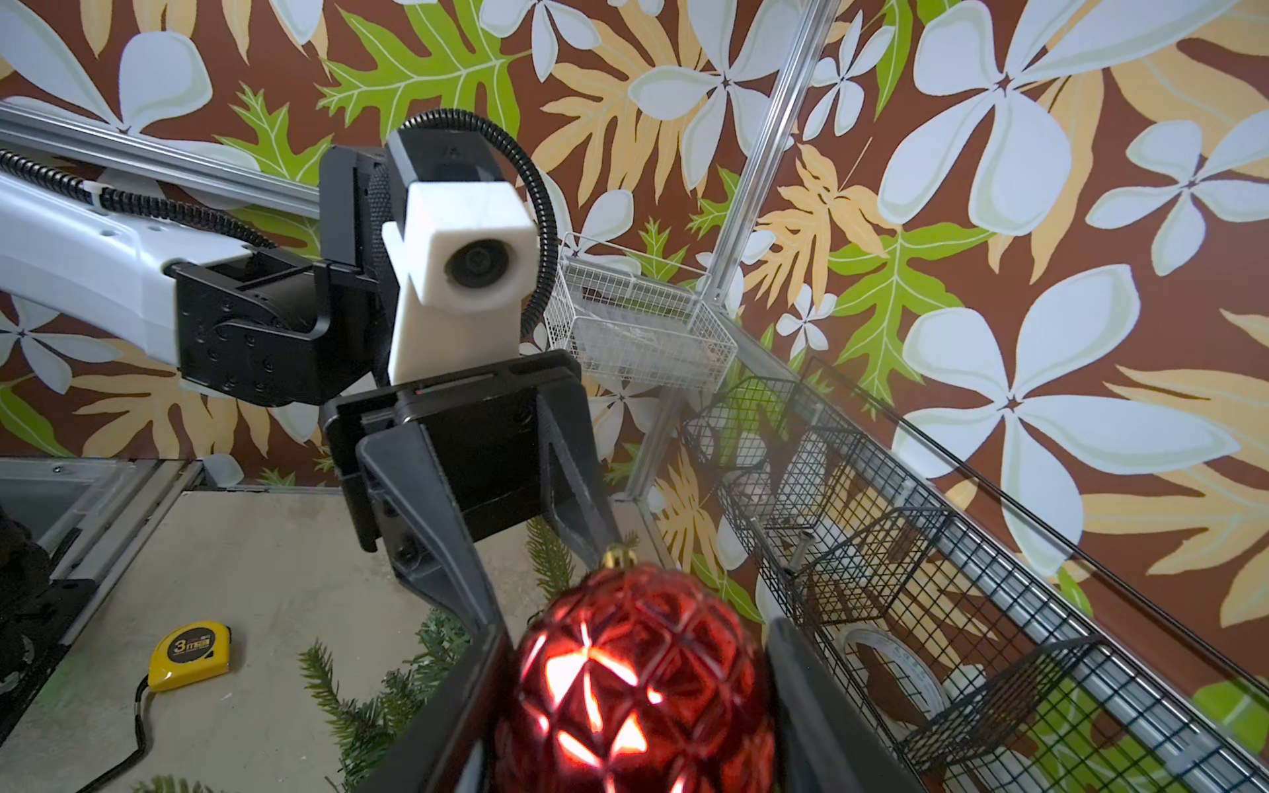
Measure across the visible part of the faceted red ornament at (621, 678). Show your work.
True size ≈ 4.3 cm
Edge pixels: (518, 678), (767, 678)
Size in the image = 767 - 518 = 249 px
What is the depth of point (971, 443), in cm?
40.3
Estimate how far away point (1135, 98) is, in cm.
32.5
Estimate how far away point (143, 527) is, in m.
0.557
